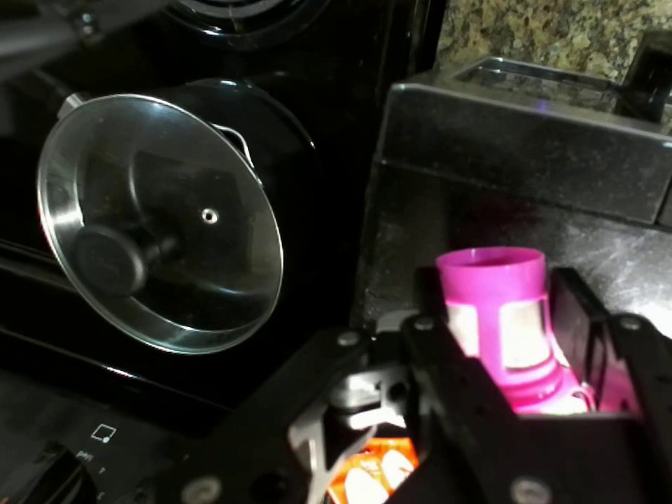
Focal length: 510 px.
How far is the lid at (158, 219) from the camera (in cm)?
36.9
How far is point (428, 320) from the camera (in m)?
0.127
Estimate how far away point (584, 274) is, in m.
0.182
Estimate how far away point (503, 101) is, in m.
0.169
